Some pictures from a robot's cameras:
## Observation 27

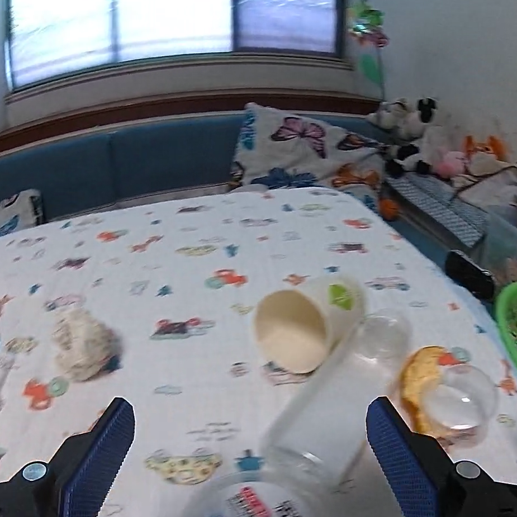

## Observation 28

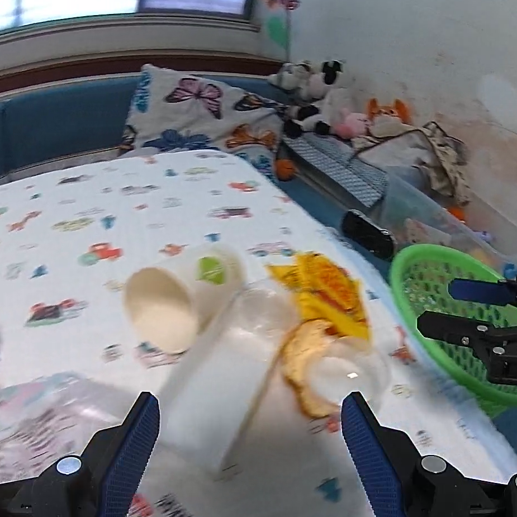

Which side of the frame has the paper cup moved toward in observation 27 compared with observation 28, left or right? Right.
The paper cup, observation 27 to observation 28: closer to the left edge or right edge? Left edge.
